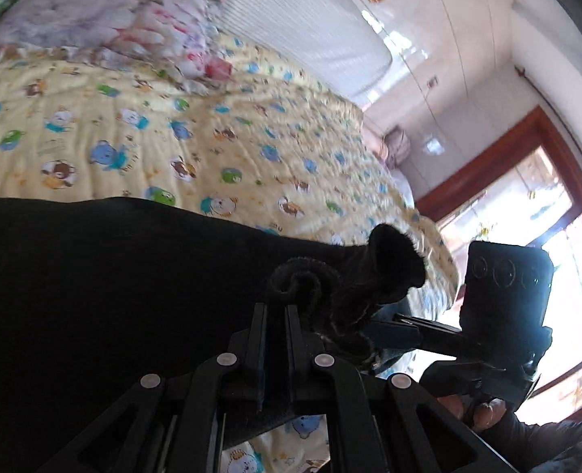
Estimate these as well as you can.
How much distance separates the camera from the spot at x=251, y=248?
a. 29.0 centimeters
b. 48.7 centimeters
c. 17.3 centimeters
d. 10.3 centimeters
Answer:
c
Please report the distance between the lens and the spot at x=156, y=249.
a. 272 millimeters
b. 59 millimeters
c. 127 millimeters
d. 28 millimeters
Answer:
c
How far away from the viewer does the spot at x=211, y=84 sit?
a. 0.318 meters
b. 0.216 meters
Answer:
a
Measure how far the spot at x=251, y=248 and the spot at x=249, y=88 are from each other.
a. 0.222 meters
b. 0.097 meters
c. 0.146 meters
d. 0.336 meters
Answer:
d
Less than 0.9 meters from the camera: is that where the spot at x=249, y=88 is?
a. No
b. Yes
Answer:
b
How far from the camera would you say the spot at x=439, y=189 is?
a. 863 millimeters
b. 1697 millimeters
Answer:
b
